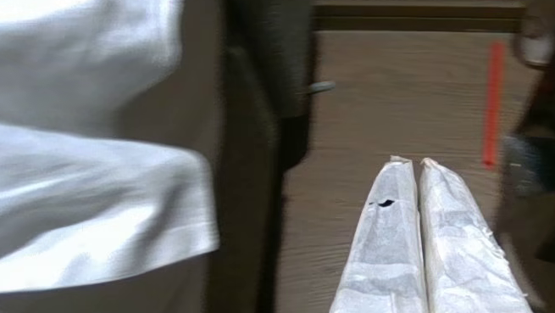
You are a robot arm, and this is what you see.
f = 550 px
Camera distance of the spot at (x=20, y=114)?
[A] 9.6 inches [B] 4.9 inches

A

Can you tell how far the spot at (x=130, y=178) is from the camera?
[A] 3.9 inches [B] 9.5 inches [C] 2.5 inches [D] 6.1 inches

B

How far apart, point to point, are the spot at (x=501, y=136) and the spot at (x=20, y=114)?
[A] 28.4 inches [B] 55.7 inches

A

